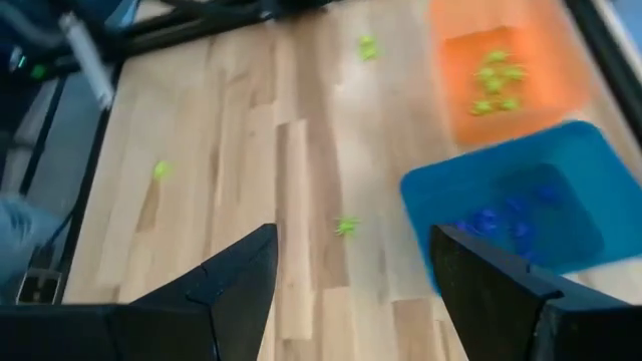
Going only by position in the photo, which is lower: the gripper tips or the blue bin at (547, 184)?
The gripper tips are lower in the photo.
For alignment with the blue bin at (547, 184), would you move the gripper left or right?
I'm going with right.
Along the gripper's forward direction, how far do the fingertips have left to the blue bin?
22.4 cm or so.
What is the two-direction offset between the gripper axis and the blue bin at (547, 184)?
Go 22.2 cm to the right and 6.8 cm down.
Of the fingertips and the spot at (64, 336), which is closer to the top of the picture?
The fingertips are closer to the top edge than the spot at (64, 336).
